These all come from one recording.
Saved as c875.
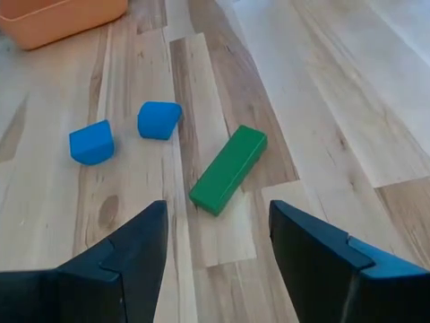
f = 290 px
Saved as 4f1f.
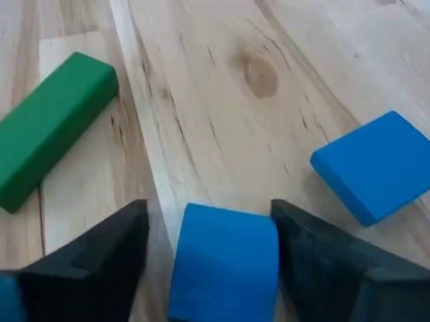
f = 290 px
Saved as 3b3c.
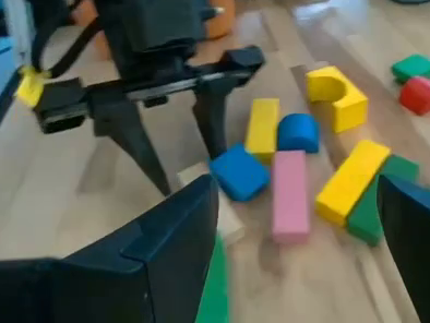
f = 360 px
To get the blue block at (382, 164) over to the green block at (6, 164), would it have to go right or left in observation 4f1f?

Left.

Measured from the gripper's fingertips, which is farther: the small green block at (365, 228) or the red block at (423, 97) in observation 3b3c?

The red block.

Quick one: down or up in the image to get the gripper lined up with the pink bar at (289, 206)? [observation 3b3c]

Down.

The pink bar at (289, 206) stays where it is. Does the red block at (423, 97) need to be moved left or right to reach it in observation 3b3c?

Left.

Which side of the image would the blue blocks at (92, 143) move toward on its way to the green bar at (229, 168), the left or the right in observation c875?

Right.

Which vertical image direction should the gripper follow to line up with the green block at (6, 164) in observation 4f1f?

Up.

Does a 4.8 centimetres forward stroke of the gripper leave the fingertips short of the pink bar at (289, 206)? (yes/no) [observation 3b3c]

Yes.

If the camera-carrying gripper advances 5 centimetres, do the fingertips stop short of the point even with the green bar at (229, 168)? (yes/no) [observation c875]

Yes.

